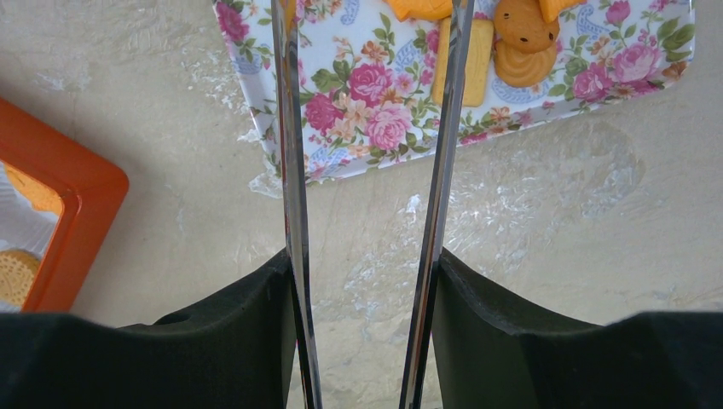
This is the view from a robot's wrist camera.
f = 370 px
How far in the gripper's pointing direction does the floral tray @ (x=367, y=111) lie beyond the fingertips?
It's 141 millimeters.
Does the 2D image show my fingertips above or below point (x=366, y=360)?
The fingertips appear above point (x=366, y=360) in the 2D image.
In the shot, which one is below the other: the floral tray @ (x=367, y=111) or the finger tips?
In the shot, the finger tips are below the floral tray @ (x=367, y=111).
